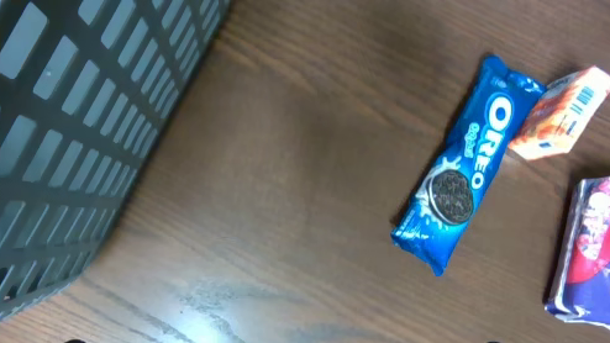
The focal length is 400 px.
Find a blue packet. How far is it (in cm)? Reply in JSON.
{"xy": [446, 199], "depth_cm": 34.4}
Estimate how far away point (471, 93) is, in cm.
37.7
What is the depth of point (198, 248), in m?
0.368
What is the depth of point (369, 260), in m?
0.369
